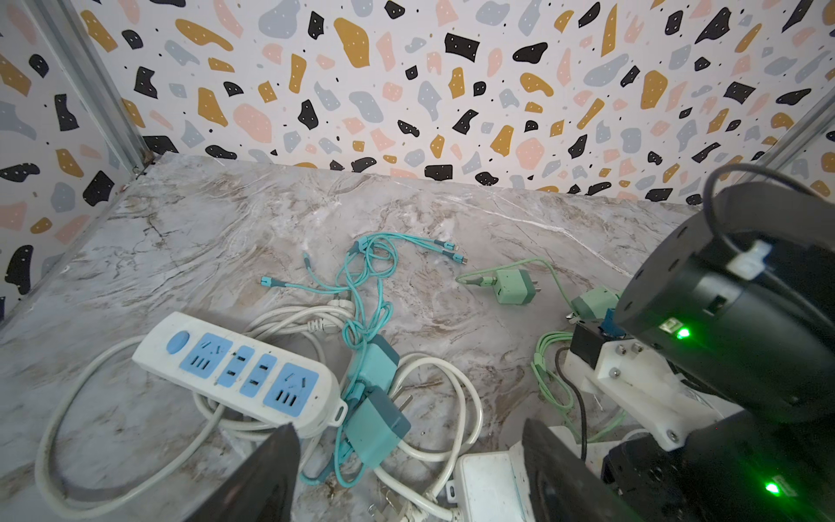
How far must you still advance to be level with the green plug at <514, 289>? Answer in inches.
about 10.6 inches

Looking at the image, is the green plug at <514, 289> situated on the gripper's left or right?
right

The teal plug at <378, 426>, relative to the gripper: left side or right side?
left

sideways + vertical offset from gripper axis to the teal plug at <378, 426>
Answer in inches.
1.1 inches left; 5.0 inches down

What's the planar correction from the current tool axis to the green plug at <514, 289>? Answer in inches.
5.3 inches right; 4.1 inches down

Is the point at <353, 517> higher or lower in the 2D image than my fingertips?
lower

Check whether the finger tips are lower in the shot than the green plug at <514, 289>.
yes

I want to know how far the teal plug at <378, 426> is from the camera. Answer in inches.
about 9.5 inches

